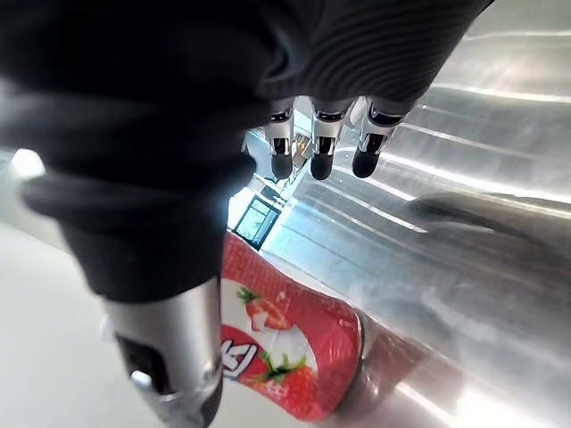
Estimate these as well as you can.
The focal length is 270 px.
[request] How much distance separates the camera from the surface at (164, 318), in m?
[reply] 0.068 m, roughly.
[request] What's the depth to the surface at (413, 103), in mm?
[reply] The camera is 105 mm from the surface at (413, 103).
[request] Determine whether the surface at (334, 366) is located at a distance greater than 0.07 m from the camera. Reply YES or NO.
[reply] YES
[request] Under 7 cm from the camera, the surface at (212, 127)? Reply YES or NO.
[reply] YES
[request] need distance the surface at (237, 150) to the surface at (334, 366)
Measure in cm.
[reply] ~13.2 cm
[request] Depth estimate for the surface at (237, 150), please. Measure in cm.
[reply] 6.0 cm.
